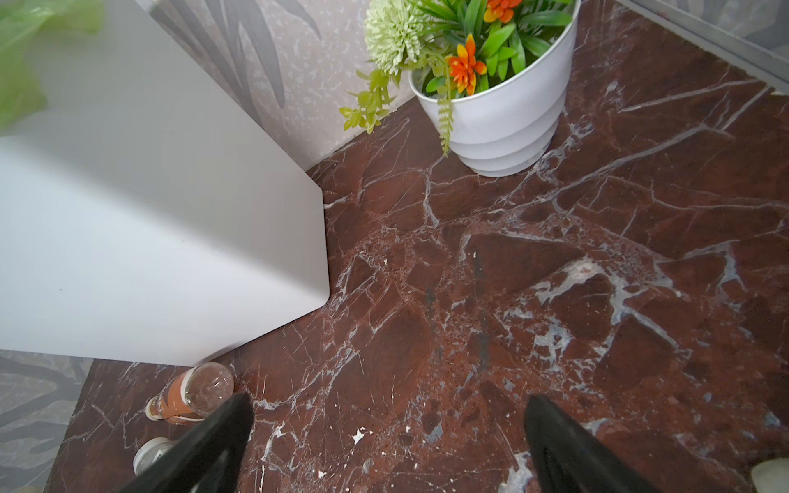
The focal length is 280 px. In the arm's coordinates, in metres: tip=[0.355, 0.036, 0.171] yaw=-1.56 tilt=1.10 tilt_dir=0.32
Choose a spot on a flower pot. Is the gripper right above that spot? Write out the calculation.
Flower pot: pixel (505, 118)
Where the gripper would land: (490, 418)
Offset right in the picture ≈ 0.070 m
Offset up in the picture ≈ 0.183 m
Picture right, in the arm's axes = (cos(yaw), sin(yaw)) = (cos(-1.56), sin(-1.56)) = (0.011, -1.000)
Picture up, in the arm's axes = (-sin(yaw), cos(yaw)) = (1.000, 0.011)
Move = offset right × picture right + offset up × picture up = 0.070 × (0.011, -1.000) + 0.183 × (1.000, 0.011) = (0.184, -0.068) m
Target = tip + move = (0.355, 0.036) + (0.184, -0.068) = (0.539, -0.032) m
Length of the move = √(0.184² + (-0.068)²) = 0.196 m
Lined up (within 0.02 m)? 0.196 ≥ 0.02, so no
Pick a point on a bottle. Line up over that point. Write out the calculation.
Bottle: pixel (198, 391)
Where the gripper would land: (490, 418)
Offset right in the picture ≈ -0.309 m
Offset up in the picture ≈ 0.031 m
Picture right, in the arm's axes = (cos(yaw), sin(yaw)) = (cos(-1.56), sin(-1.56)) = (0.011, -1.000)
Picture up, in the arm's axes = (-sin(yaw), cos(yaw)) = (1.000, 0.011)
Move = offset right × picture right + offset up × picture up = -0.309 × (0.011, -1.000) + 0.031 × (1.000, 0.011) = (0.028, 0.309) m
Target = tip + move = (0.355, 0.036) + (0.028, 0.309) = (0.383, 0.345) m
Length of the move = √(0.028² + 0.309²) = 0.310 m
Lined up before moving (within 0.02 m)? 0.310 ≥ 0.02, so no
